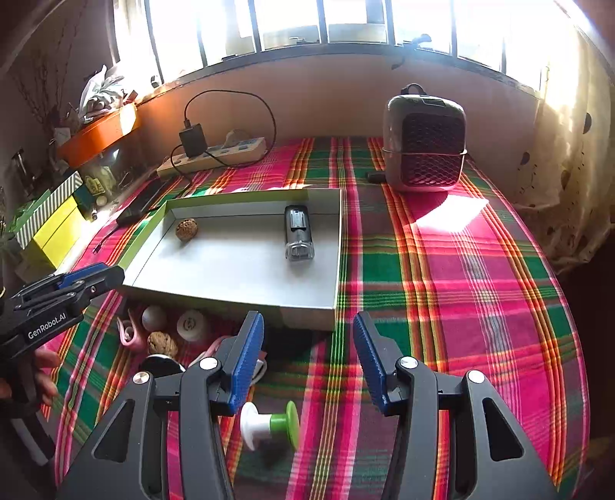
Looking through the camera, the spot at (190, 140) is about 41 cm away.
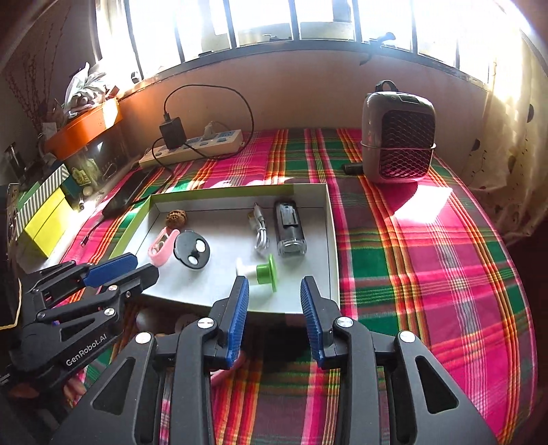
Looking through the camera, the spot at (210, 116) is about 46 cm away.
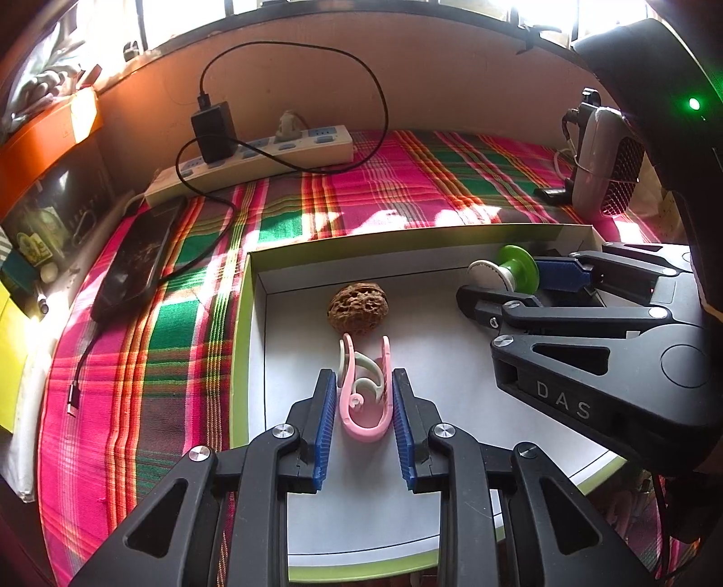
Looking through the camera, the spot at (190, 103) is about 26 cm away.
